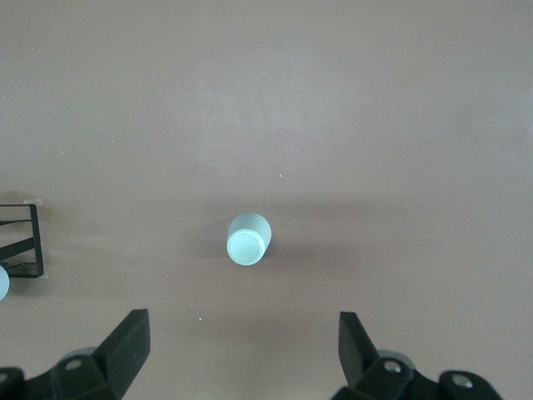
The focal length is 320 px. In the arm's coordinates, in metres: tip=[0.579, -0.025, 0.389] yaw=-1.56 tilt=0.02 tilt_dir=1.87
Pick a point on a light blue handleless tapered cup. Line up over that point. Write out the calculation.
Light blue handleless tapered cup: pixel (248, 231)
Spot straight below the gripper: (265, 208)
Offset right in the image: about -0.023 m
Offset up in the image: about -0.021 m
Image right, in the arm's axes = (cos(yaw), sin(yaw)) = (cos(-1.56), sin(-1.56)) = (0.011, -1.000)
Image up, in the arm's axes = (-sin(yaw), cos(yaw)) = (1.000, 0.011)
Move = offset right * image right + offset up * image up = -0.023 * (0.011, -1.000) + (-0.021) * (1.000, 0.011) = (-0.021, 0.023) m
New position = tip + move = (0.579, -0.025) + (-0.021, 0.023) = (0.558, -0.002) m
Distance to move = sqrt((-0.021)^2 + 0.023^2) = 0.031 m
Already lined up (within 0.02 m)? 0.031 >= 0.02, so no
